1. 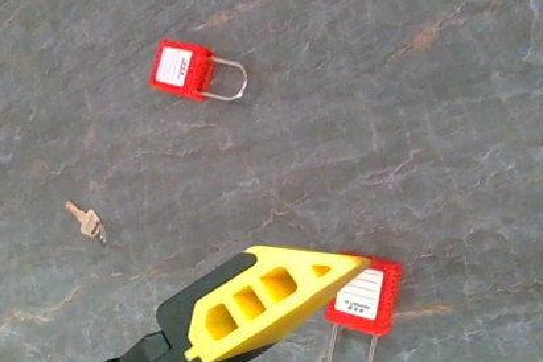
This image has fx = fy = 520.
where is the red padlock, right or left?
left
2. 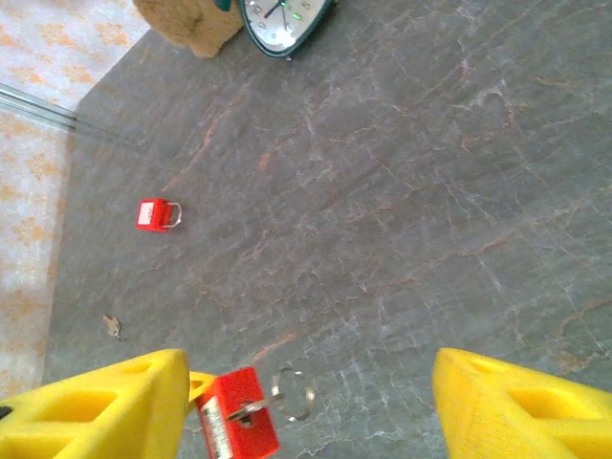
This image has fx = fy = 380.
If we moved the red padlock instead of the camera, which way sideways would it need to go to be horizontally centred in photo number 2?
right
